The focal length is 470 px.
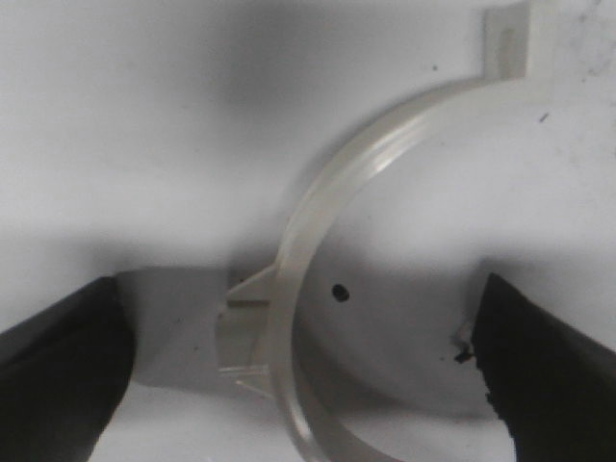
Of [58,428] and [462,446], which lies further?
[462,446]

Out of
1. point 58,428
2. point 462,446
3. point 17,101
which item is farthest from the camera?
point 462,446

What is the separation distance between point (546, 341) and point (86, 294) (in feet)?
0.310

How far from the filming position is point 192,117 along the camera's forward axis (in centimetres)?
11.4

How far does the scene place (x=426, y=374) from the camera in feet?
0.439

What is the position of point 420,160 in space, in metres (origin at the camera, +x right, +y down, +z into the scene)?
(0.028, -0.013, 0.120)

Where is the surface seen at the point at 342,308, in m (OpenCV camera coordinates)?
(0.009, 0.027, 0.128)

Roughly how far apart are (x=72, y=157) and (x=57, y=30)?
0.029 meters

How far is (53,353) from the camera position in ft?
0.283

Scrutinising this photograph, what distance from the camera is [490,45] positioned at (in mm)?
111

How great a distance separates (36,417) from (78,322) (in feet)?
0.065

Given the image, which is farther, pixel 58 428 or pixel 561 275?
pixel 561 275

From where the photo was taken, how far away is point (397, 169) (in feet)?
0.393

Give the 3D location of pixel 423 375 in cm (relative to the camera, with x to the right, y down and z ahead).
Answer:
(3.2, 4.7, 13.4)

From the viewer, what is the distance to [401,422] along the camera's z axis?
137 mm

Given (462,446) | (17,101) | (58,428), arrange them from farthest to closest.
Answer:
1. (462,446)
2. (17,101)
3. (58,428)

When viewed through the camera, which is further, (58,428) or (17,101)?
(17,101)

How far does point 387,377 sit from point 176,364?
58 mm

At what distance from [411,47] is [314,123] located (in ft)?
0.096

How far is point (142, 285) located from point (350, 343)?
5.8 centimetres

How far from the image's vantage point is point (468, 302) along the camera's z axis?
0.129 metres

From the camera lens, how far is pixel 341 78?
11.4 centimetres

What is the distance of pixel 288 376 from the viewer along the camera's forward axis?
11.3 cm
